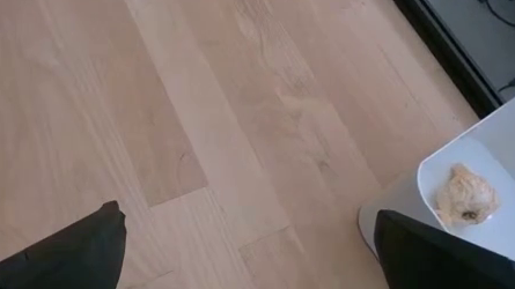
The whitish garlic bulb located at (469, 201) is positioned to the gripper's right.
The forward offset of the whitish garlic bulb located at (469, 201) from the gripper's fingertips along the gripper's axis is 165 mm.
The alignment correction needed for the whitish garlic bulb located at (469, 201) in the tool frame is 183 mm to the right and 78 mm down.
